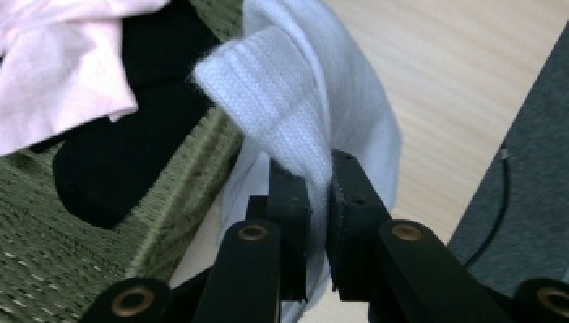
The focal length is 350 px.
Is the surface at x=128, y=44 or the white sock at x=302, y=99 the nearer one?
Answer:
the white sock at x=302, y=99
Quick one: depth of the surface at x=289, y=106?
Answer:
roughly 8.0 cm
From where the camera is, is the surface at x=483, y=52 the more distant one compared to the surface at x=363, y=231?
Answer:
yes
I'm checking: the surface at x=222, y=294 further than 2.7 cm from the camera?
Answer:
yes
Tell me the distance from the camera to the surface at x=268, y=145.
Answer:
roughly 8.1 cm
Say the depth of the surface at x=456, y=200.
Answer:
roughly 29.5 cm
